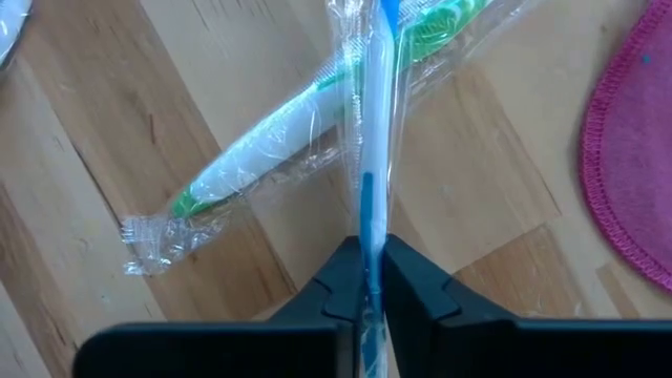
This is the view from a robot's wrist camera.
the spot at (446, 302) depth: 6 centimetres
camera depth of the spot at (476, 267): 11 centimetres
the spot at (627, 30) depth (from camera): 11 centimetres
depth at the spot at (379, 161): 10 centimetres
